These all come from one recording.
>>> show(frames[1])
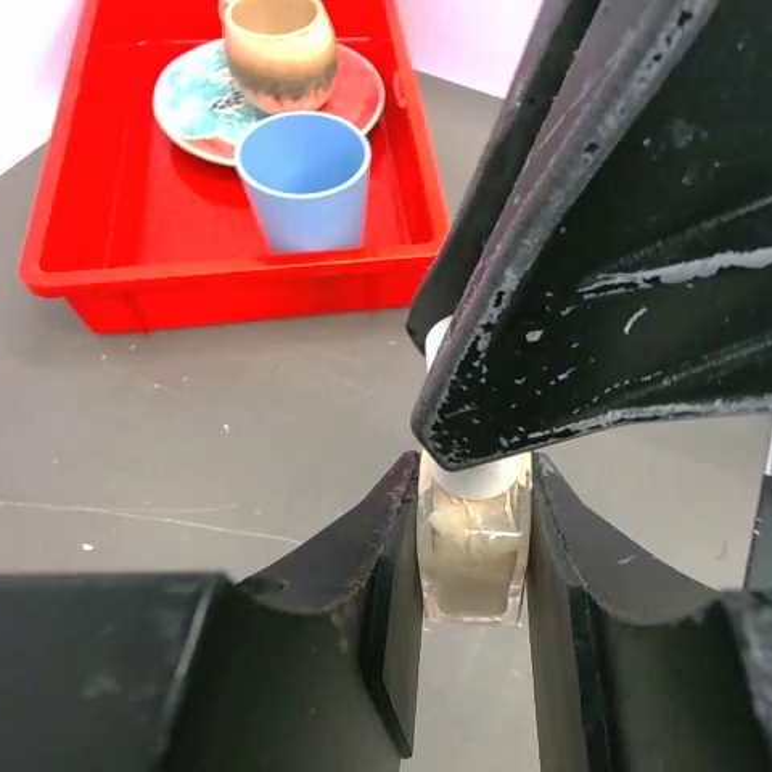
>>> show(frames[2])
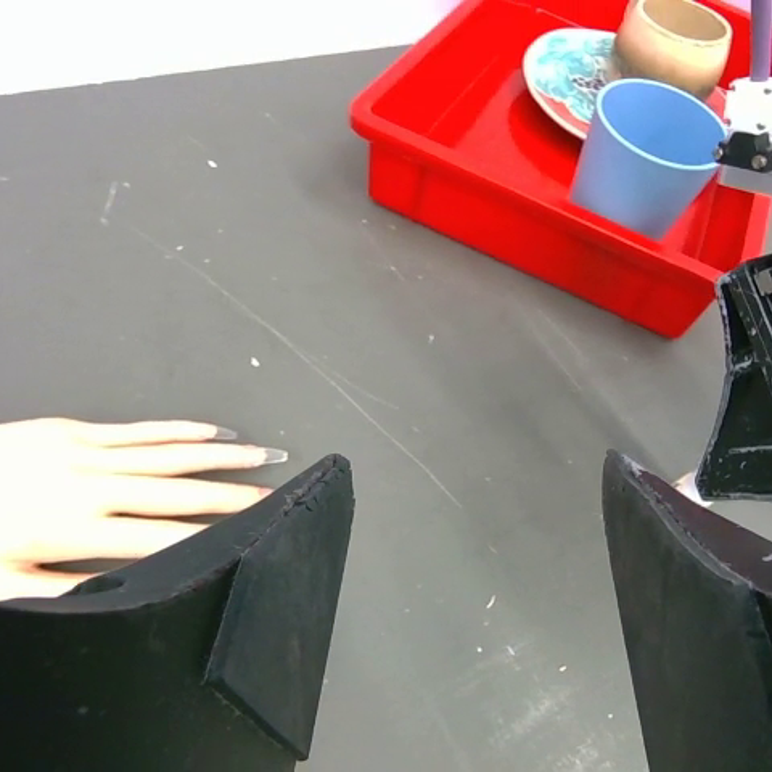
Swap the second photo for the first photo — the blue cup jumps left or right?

left

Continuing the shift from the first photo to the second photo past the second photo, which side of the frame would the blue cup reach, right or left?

right

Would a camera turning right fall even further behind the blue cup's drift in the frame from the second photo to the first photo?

yes

